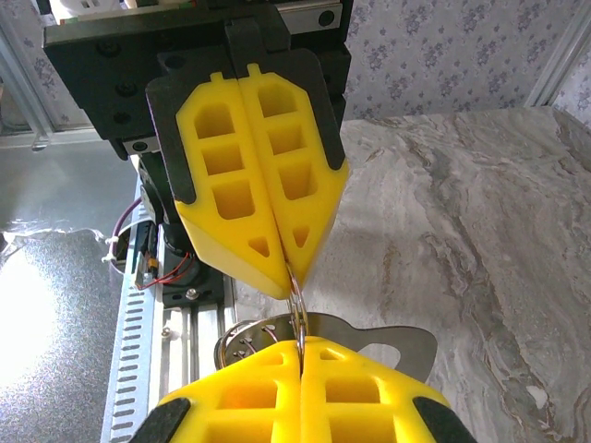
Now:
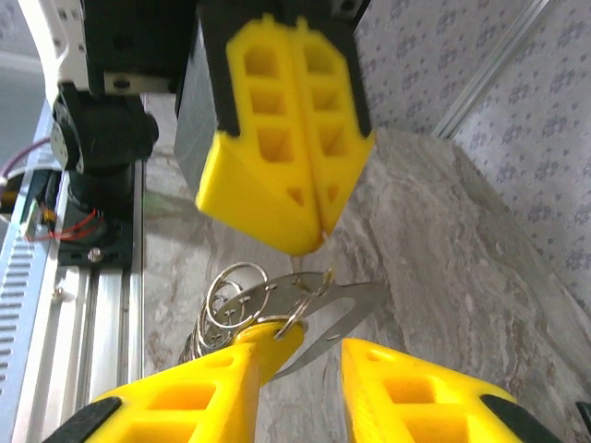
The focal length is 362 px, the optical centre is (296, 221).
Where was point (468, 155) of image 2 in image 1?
[577, 118]
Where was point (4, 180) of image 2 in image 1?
[116, 238]
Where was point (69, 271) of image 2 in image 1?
[173, 312]
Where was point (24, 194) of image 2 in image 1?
[132, 246]
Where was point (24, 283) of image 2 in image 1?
[140, 327]
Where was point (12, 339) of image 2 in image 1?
[136, 376]
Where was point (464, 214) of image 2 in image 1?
[580, 190]
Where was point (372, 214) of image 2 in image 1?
[462, 210]
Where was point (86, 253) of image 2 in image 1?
[184, 293]
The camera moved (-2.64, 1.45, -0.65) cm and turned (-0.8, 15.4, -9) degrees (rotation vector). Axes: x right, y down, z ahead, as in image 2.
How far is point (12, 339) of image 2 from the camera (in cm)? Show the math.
In image 1: (136, 376)
Lens distortion: small
Corrected for the turn = (136, 376) rotated by (0.8, -15.4, 9) degrees = (-26, 359)
Parallax in x = -26 − 12 = -38 px
Pixels from centre = -26 − 296 = -322 px
Depth = (focal length × move right − pixels from centre × move ahead) ÷ parallax = (362 × (-2.64) − (-322) × (-0.65)) ÷ (-38) = (-955.68 − 209.3) ÷ (-38) = -1164.98 ÷ (-38) = 30.7 cm
